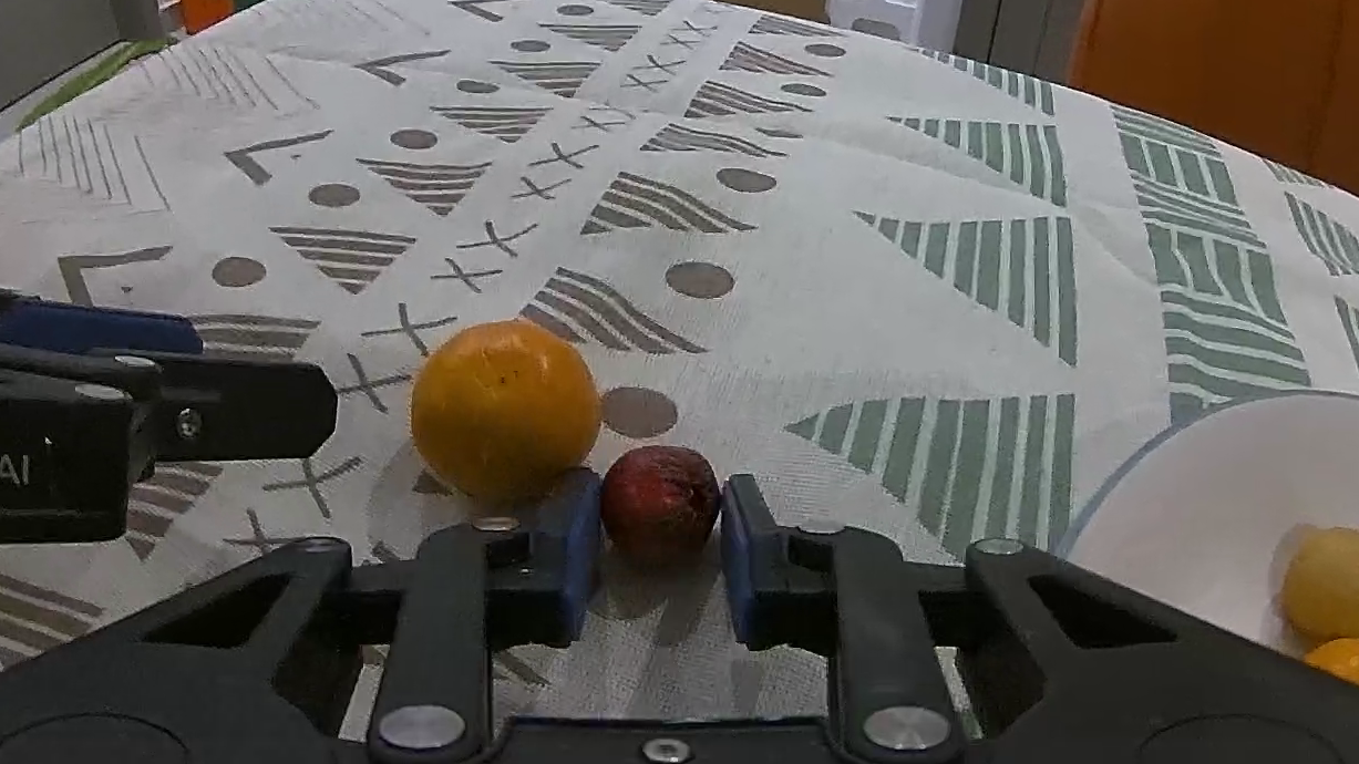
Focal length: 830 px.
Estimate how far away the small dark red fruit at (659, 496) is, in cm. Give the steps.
Physical size ≈ 2.4 cm
Opposite edges: (659, 446), (659, 567)
Size in the image = 567 - 446 = 121 px
Depth = focal length × physical size / size in the image = 830 × 2.4 / 121 = 16.5 cm
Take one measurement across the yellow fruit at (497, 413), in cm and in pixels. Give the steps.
Physical size ≈ 4.1 cm
Opposite edges: (433, 471), (574, 347)
Size in the image = √((574 - 433)² + (471 - 347)²) = 188 px
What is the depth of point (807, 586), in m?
0.095
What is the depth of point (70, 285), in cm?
22.1
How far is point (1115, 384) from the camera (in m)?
0.205
